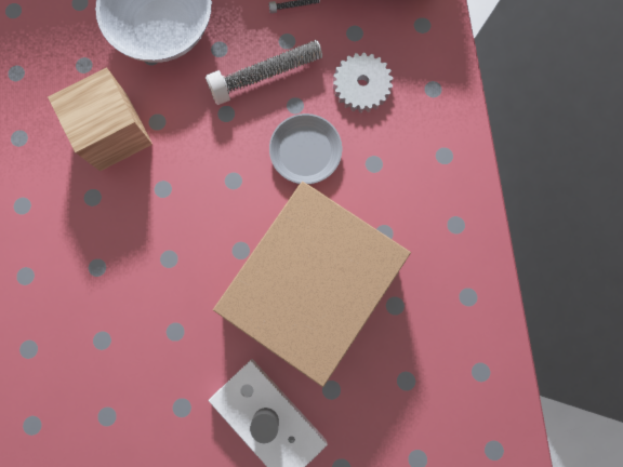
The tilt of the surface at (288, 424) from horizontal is 0 deg.
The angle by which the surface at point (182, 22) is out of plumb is 90 deg.
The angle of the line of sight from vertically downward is 10 deg.
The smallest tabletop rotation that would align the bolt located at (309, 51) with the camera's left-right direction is 22 deg.
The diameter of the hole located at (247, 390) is 0.010 meters.
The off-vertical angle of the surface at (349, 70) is 90 deg.
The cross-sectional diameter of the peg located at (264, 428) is 0.020 meters.
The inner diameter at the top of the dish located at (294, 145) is 0.057 meters.
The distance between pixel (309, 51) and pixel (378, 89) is 0.064 meters.
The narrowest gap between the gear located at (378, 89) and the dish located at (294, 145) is 0.021 meters.
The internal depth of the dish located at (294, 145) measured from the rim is 0.007 meters.
